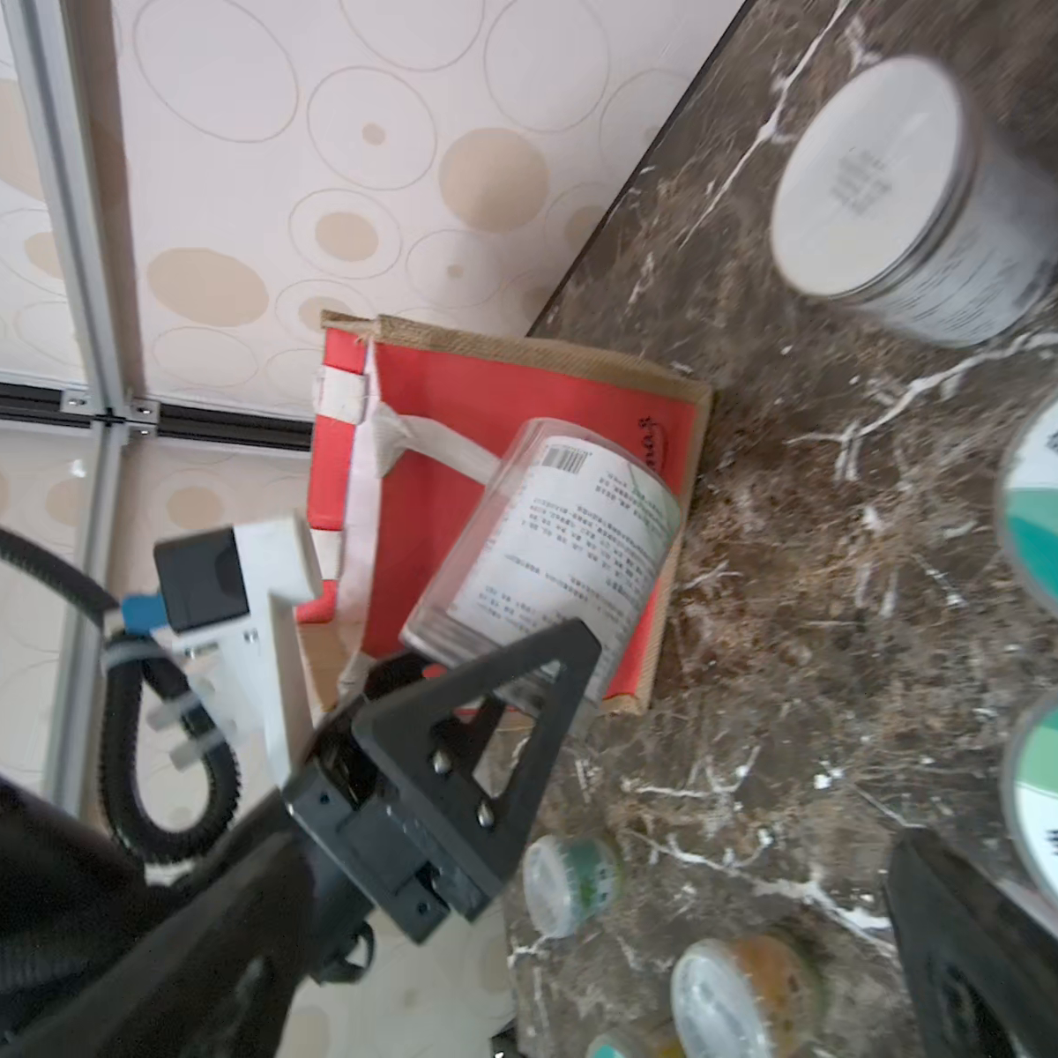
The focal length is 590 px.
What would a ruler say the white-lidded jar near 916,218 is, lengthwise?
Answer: 4.9 inches
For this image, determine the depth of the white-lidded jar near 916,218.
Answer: 8.6 inches
